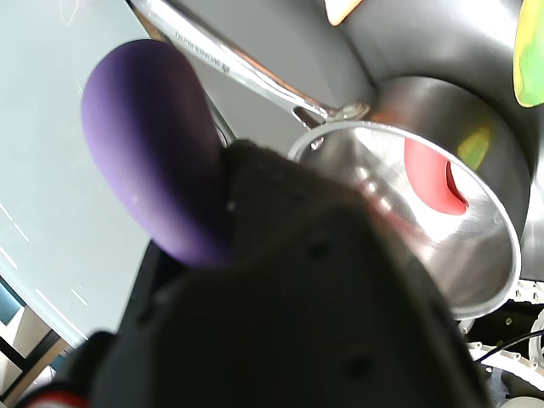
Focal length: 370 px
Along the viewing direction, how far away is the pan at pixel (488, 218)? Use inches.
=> 11.9 in
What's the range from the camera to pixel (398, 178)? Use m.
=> 0.351 m
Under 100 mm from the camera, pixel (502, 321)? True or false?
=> false
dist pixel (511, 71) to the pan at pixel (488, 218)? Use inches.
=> 6.2 in
